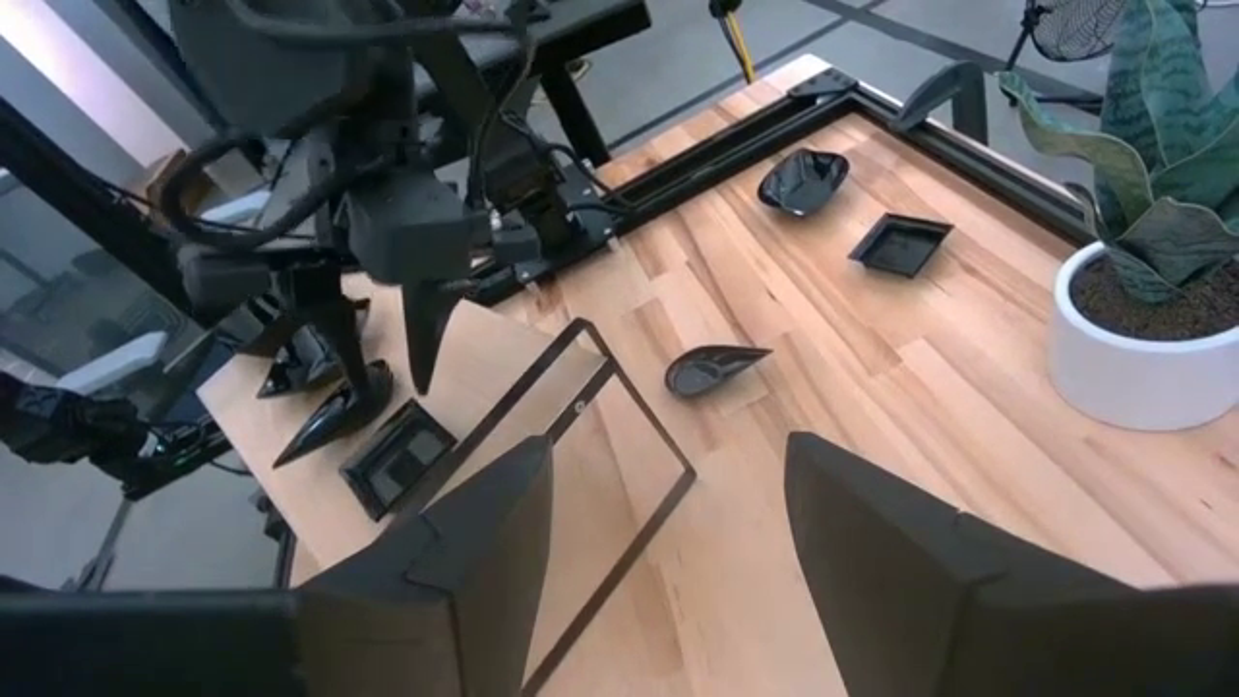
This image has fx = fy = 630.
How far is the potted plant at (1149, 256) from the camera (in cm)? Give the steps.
Actual span ≈ 21.0 cm
Endpoints: (1114, 51), (1179, 428)
Span in pixels = √((1179 - 1114)² + (428 - 51)²) = 383 px
Distance = focal length × actual span / span in pixels = 630 × 21.0 / 383 = 34.5 cm
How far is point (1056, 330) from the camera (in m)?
0.37
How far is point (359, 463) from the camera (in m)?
0.39
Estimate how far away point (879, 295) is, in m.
0.51
